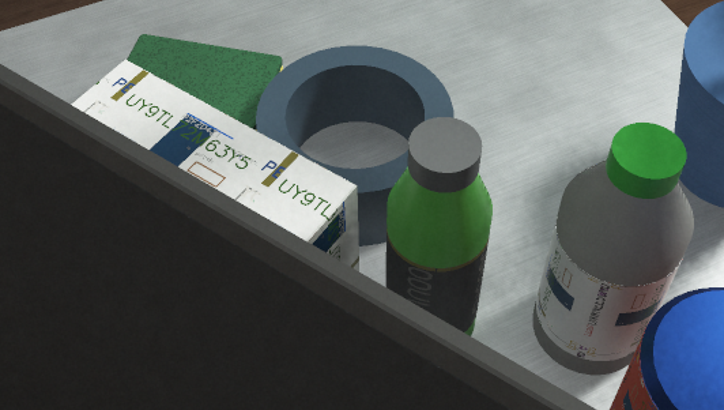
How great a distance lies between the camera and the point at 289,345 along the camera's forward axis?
293 millimetres

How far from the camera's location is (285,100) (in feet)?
1.733

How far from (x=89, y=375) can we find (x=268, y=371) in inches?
3.95

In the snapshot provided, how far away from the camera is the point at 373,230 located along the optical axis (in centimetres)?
51.7

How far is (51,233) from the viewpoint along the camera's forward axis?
340 millimetres

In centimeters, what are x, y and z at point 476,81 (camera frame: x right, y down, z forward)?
(7.3, -7.8, 60.2)

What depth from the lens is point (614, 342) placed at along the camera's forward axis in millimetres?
452

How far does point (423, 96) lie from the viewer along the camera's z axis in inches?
20.83

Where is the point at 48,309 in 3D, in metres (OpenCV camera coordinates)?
(-0.118, 0.039, 0.366)

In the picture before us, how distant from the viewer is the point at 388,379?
27.5 centimetres

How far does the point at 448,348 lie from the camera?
0.256m

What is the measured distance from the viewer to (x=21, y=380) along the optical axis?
40.5 centimetres

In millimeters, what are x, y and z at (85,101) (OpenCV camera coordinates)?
(-133, -50, 463)

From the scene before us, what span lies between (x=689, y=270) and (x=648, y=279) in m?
0.119
